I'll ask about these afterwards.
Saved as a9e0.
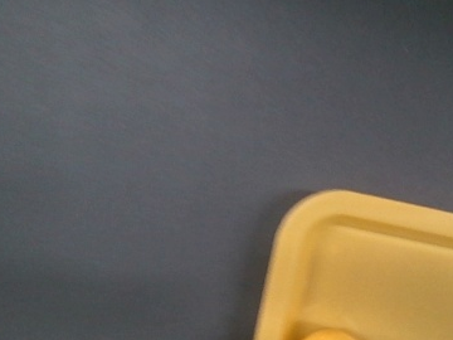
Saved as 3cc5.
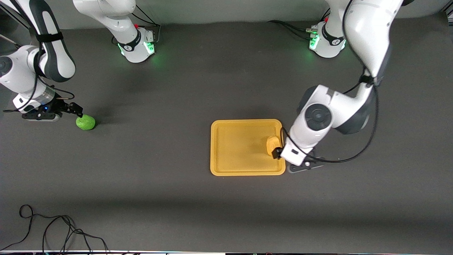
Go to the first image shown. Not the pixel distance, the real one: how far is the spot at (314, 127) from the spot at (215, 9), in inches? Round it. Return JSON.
{"value_in": 4}
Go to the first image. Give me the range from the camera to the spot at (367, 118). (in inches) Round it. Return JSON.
{"value_in": 12}
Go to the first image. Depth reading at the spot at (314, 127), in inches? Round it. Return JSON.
{"value_in": 12}
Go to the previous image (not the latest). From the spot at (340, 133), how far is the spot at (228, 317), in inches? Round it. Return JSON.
{"value_in": 5}
